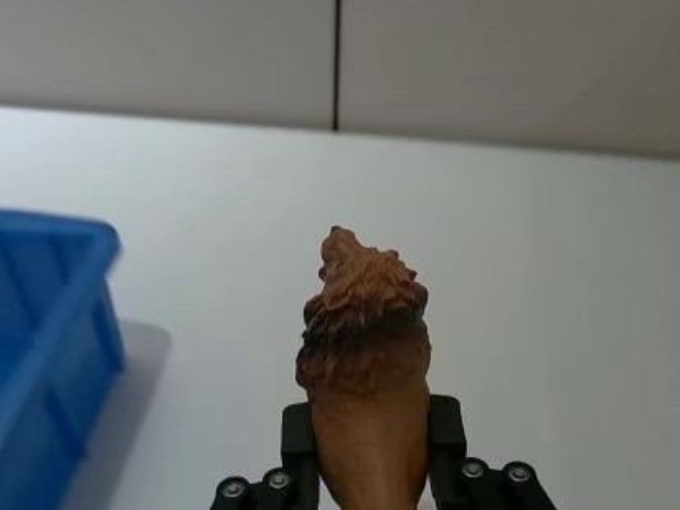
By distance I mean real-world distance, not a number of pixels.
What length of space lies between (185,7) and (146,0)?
0.090 ft

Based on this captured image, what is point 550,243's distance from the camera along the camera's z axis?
1.291 ft

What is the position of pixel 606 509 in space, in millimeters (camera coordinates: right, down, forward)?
(110, 105, 263)

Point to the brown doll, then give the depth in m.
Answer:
(362, 334), 0.157 m

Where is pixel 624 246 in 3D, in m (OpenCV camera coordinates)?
(0.174, -0.005, 0.392)

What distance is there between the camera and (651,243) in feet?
1.298

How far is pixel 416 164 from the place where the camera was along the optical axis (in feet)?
1.484

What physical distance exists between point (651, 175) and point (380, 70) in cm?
20.4

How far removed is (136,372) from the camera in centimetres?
31.0

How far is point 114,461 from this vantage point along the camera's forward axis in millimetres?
273

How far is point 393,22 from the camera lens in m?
0.435

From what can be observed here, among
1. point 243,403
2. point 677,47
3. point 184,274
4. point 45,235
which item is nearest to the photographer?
point 45,235

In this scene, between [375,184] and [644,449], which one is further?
[375,184]

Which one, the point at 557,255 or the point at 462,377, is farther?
the point at 557,255

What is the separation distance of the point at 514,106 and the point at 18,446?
37.8 cm

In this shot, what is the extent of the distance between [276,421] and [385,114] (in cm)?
26.7

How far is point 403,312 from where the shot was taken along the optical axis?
158 mm

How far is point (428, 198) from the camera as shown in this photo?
42.3 centimetres
